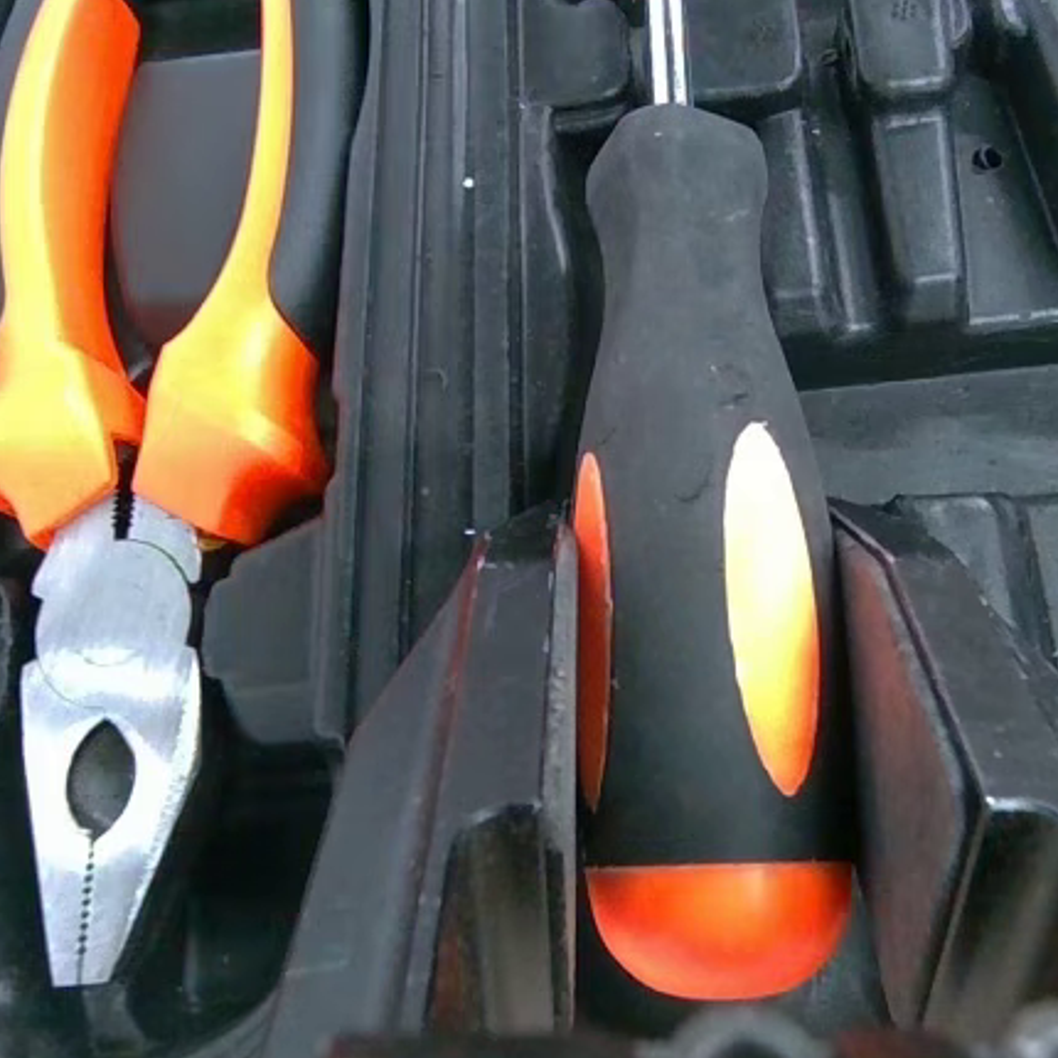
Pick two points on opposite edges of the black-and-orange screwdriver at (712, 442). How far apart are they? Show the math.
Real span ~ 1.9 cm
Endpoints: (581, 451), (807, 437)
Apparent span = sqrt((807 - 581)**2 + (451 - 437)**2) = 226 px
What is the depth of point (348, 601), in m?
0.100
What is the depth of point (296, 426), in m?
0.111
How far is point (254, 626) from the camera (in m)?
0.104
